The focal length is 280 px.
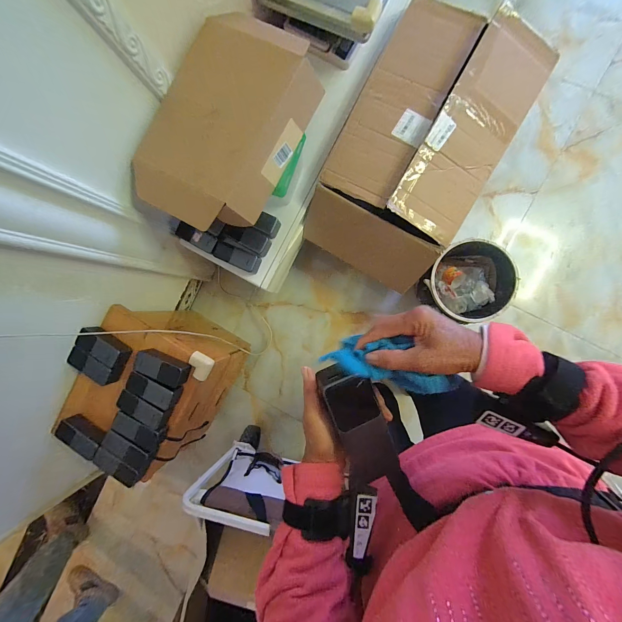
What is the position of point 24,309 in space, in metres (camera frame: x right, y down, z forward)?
(-0.699, -0.003, 0.674)

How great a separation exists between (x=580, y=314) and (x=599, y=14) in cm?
107.2

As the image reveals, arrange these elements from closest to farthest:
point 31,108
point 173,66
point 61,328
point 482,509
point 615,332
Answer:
point 482,509
point 31,108
point 173,66
point 61,328
point 615,332

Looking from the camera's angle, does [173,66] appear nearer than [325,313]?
Yes

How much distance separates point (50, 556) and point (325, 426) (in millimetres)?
1682

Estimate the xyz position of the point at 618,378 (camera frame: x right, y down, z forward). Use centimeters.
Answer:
(25.4, 5.6, 22.8)

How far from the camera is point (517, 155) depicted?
39.87 inches

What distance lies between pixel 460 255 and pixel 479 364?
31.85 inches

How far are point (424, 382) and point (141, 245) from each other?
0.805 m

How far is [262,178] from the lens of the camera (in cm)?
63.7

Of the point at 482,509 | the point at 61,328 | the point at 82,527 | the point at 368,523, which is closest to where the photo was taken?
the point at 482,509

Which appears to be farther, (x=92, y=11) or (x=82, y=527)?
(x=82, y=527)

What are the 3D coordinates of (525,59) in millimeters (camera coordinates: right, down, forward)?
(505, -594, 651)

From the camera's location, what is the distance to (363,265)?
898mm

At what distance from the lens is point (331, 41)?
2.561ft

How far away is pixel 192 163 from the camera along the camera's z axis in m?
0.611

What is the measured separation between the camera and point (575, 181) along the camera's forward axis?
100.9 cm

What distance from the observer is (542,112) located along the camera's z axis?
103.7cm

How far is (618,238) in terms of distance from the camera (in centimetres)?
99.2

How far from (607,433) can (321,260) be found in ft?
3.142

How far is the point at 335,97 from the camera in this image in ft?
2.706

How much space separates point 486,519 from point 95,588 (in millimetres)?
1773

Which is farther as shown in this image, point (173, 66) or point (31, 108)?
point (173, 66)
